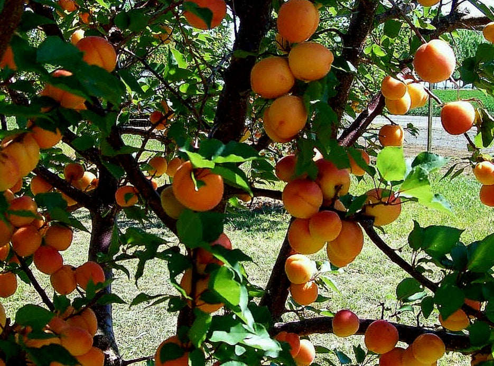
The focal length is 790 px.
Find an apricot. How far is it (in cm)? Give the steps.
Position in the image: (203, 189)
Opposite edges: (174, 175), (221, 199)
Size in the image = √((221 − 174)² + (199 − 175)²) = 53 px
Physical size ≈ 4.8 cm
Distance from the camera = focal length × physical size / size in the image = 790 × 4.8 / 53 = 71.5 cm
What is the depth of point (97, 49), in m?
0.75
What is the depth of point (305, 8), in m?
0.78
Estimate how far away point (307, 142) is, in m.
0.79
